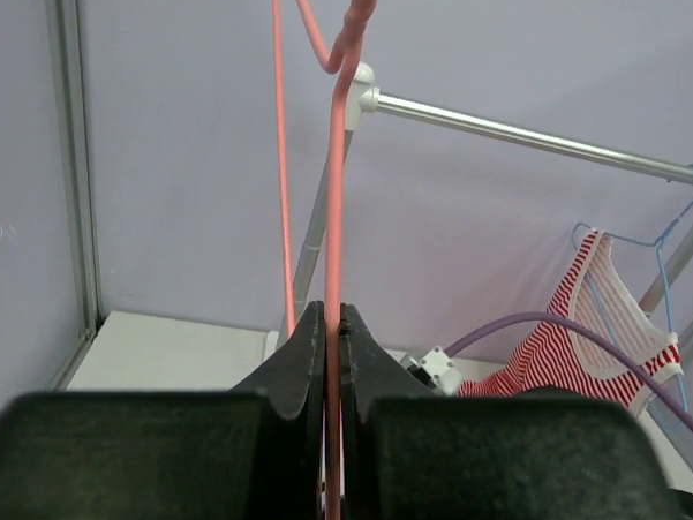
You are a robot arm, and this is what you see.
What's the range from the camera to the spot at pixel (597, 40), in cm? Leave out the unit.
61.5
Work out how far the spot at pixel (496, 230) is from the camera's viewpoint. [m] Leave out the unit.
0.776
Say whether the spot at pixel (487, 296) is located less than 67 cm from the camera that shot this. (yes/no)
no
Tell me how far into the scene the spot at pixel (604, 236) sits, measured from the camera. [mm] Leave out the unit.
682
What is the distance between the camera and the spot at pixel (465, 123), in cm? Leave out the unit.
46.8
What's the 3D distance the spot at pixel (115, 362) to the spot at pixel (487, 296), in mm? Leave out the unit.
667
